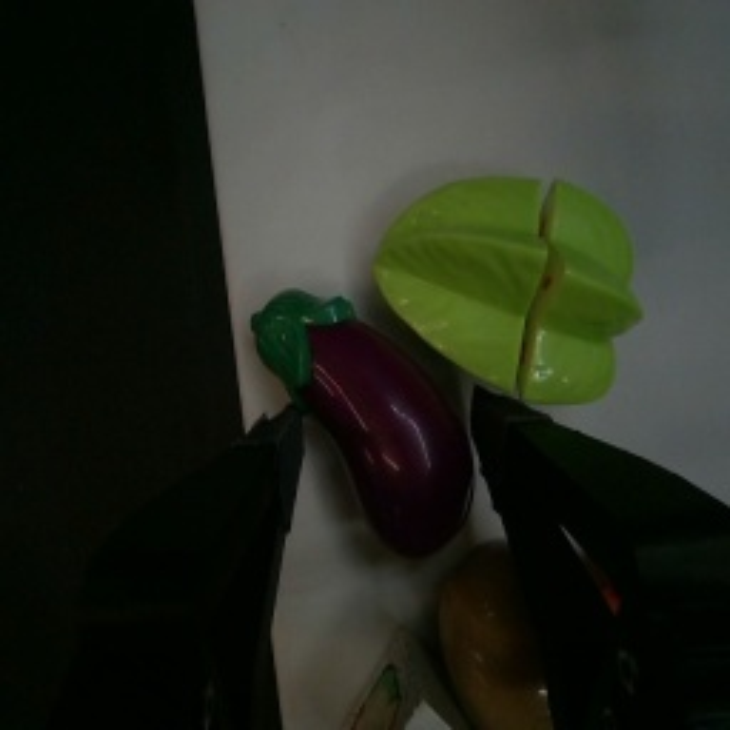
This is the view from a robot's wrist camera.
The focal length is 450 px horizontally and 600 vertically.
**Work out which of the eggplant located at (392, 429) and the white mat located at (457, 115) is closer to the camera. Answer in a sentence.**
Between the white mat located at (457, 115) and the eggplant located at (392, 429), the nearer to the camera turns out to be the eggplant.

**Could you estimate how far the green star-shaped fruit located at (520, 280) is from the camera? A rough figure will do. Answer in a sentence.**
The depth of the green star-shaped fruit located at (520, 280) is 0.12 metres.

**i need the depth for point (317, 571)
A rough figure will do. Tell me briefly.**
The camera depth at point (317, 571) is 0.15 metres.

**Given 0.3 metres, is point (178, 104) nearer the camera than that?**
yep

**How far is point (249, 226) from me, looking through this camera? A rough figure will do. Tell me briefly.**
Measured from the camera, point (249, 226) is 0.15 metres away.

